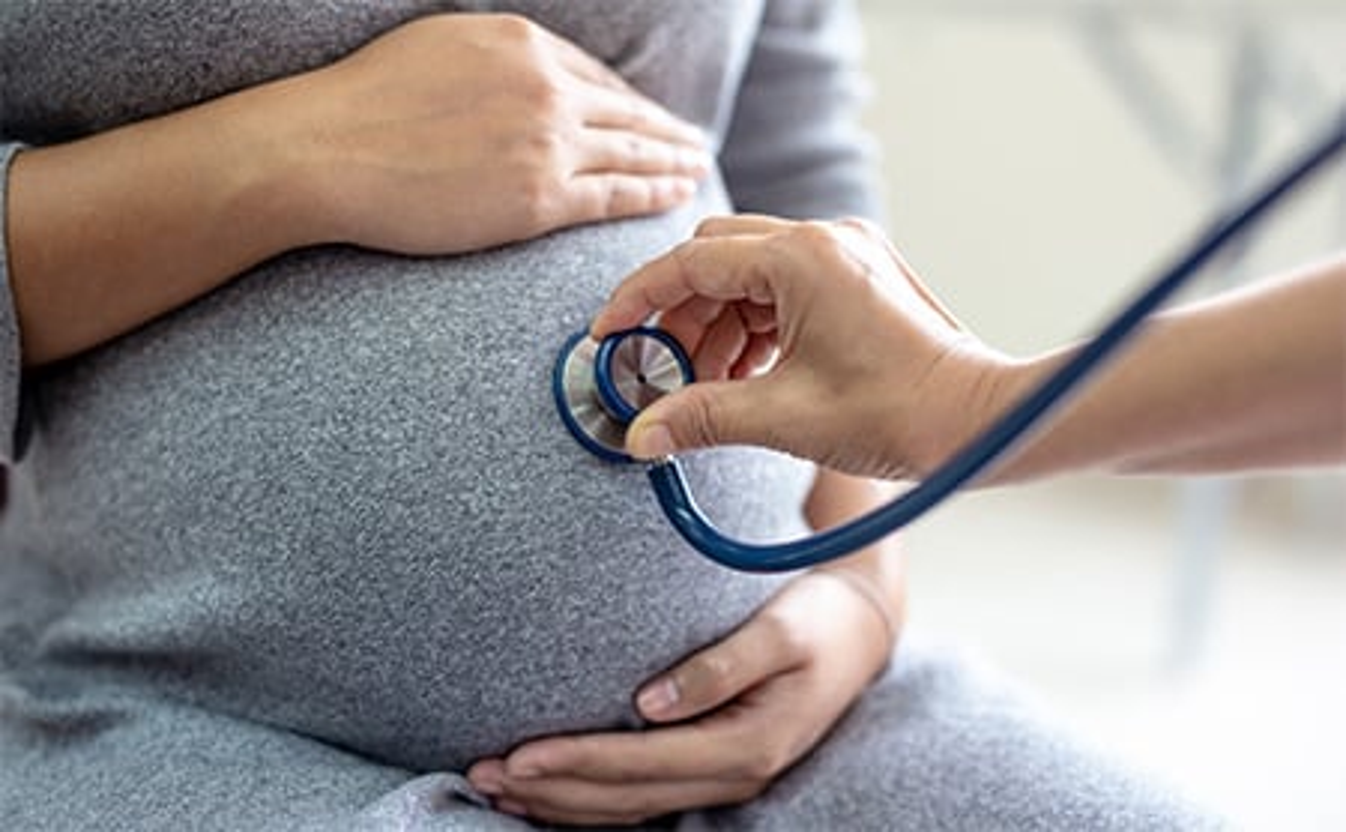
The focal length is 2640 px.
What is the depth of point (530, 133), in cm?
94.6
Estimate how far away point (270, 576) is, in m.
0.903
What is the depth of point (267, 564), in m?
0.903
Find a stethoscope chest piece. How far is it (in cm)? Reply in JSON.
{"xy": [614, 384], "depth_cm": 90.0}
